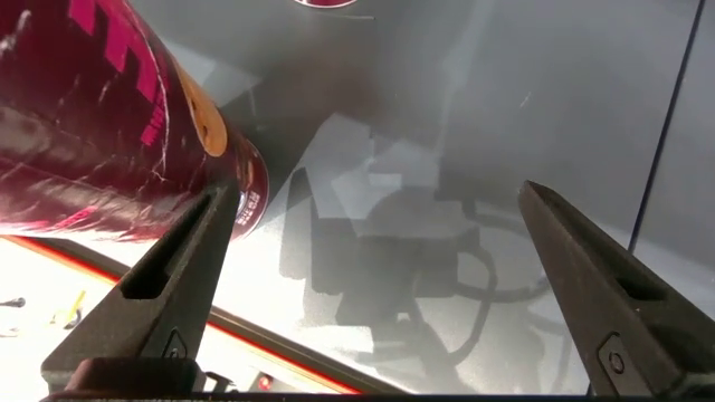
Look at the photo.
Is pixel (520, 337) set back farther from the camera than pixel (160, 89)?

yes

If you measured from the camera, would pixel (330, 333) or pixel (220, 163) be closer?

pixel (220, 163)

In this picture, how far from the camera is pixel (482, 229)? Give it in mm. No need to be exact.

200

Does the camera see pixel (209, 158) from a shorter distance than pixel (317, 201)?

yes

